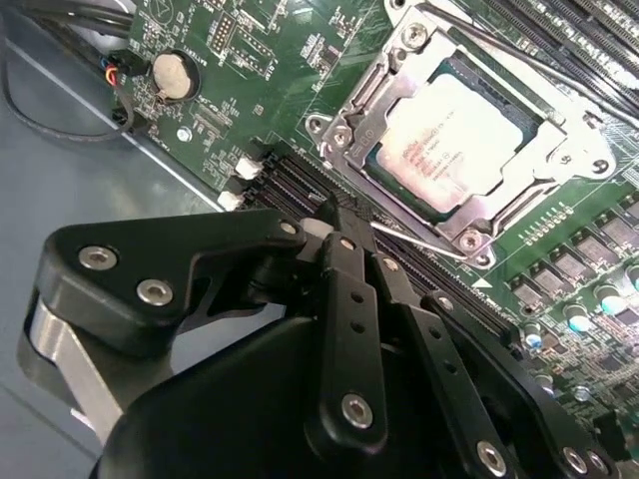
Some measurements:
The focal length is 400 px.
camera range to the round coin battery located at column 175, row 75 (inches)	6.9
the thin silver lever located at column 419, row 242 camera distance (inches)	7.0
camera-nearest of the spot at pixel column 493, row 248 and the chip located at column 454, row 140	chip located at column 454, row 140
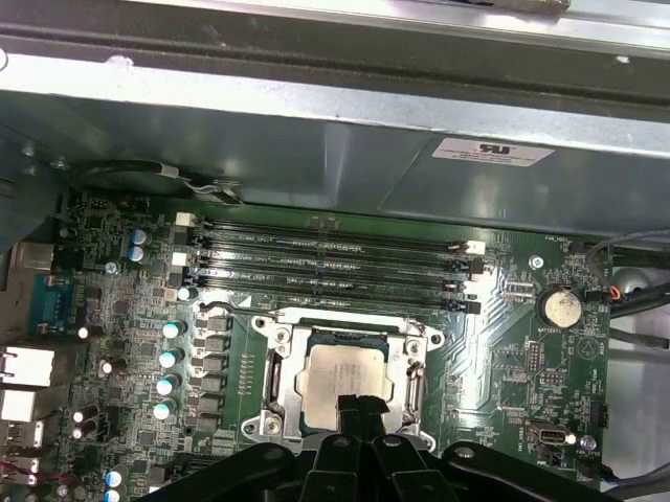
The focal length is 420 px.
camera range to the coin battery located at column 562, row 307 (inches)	8.6
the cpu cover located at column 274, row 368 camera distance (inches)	8.5
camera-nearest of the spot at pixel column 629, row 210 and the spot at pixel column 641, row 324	spot at pixel column 629, row 210
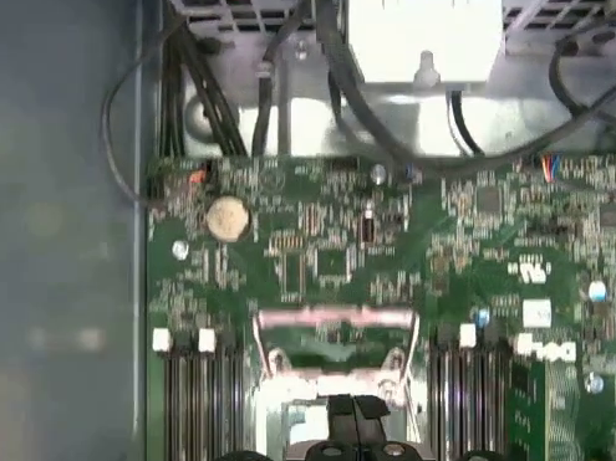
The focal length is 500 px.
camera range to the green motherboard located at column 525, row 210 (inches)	9.0
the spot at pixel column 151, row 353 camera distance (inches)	9.3
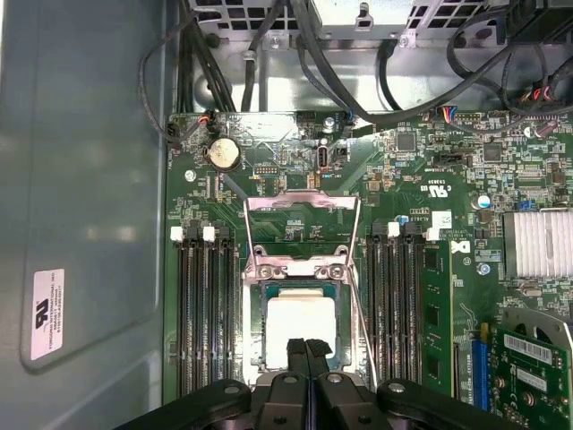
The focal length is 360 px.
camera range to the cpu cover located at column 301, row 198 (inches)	9.4
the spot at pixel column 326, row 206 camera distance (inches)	9.3
